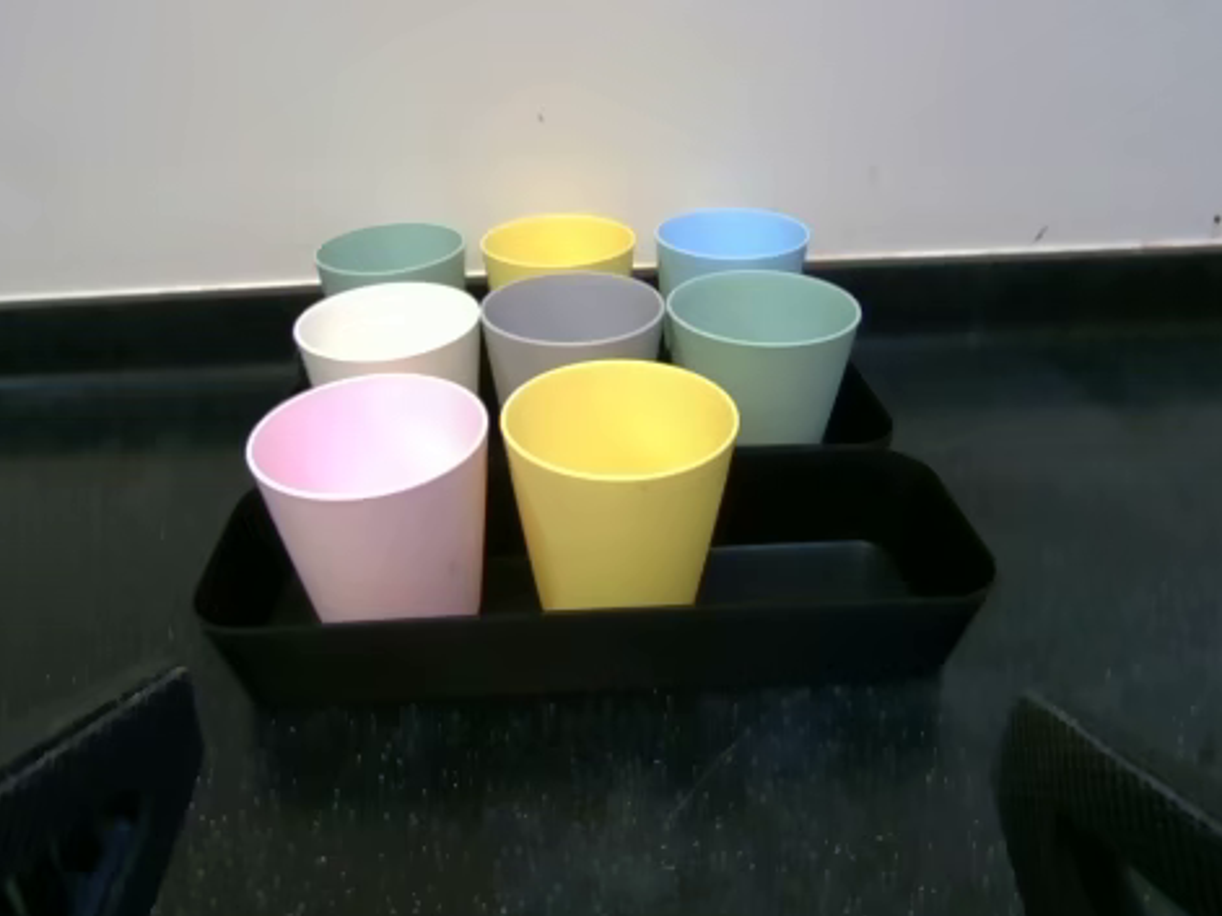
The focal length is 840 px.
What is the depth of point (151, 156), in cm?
45.1
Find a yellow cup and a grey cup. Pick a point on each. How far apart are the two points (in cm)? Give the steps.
Yellow cup: at (618, 426), depth ≈ 30.1 cm
Grey cup: at (561, 320), depth ≈ 37.0 cm
Offset in the image plane ≈ 5.4 cm
Depth offset = 37.0 - 30.1 = 6.9 cm
Total distance = √(offset in the image plane² + depth offset²) = √(5.4² + 6.9²) = 8.8 cm
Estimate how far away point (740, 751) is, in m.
0.27
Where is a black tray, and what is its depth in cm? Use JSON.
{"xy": [849, 569], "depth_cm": 32.7}
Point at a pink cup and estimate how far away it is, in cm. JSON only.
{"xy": [367, 450], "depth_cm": 30.6}
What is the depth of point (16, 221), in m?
0.47
